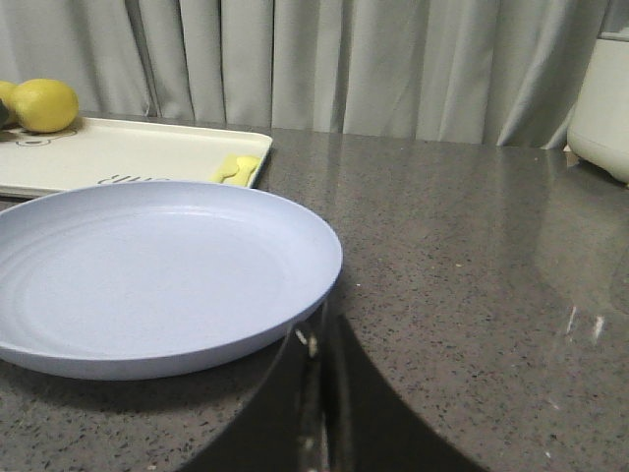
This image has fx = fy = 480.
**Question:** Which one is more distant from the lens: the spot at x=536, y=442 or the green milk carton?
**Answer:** There isn't a green milk carton in this view.

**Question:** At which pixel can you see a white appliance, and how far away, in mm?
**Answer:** x=601, y=108, 585 millimeters

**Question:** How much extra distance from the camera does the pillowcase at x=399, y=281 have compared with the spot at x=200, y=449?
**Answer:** No pillowcase in view, so I can't say.

